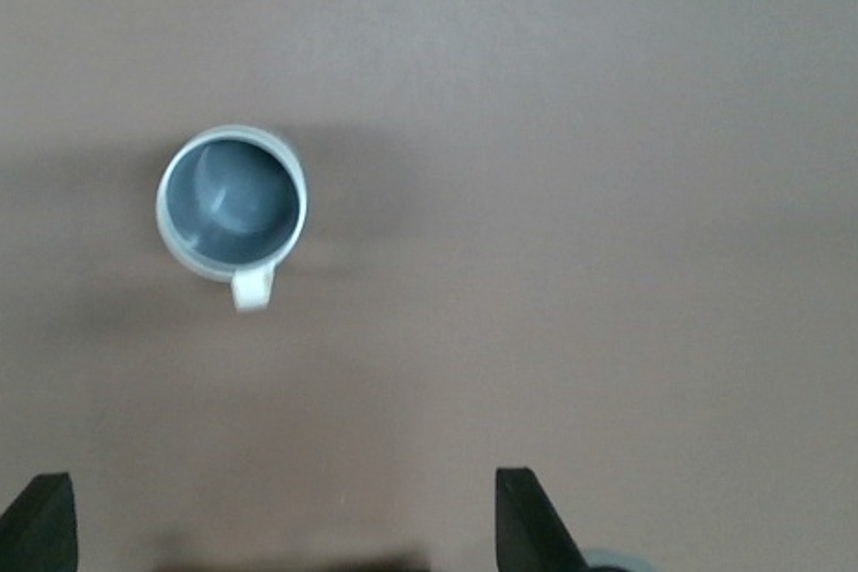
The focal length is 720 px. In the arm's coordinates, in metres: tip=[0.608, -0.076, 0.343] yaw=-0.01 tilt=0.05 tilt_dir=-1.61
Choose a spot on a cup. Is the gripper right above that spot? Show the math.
Cup: pixel (233, 205)
Where the gripper would land: (313, 226)
Offset right in the picture ≈ -0.054 m
Offset up in the picture ≈ 0.016 m
Picture right, in the arm's axes = (cos(yaw), sin(yaw)) = (cos(-0.01), sin(-0.01)) = (1.000, -0.010)
Picture up, in the arm's axes = (-sin(yaw), cos(yaw)) = (0.010, 1.000)
Move = offset right × picture right + offset up × picture up = -0.054 × (1.000, -0.010) + 0.016 × (0.010, 1.000) = (-0.054, 0.017) m
New position = tip + move = (0.608, -0.076) + (-0.054, 0.017) = (0.554, -0.059) m
Length of the move = √((-0.054)² + 0.017²) = 0.057 m
Lined up (within 0.02 m)? 0.057 ≥ 0.02, so no
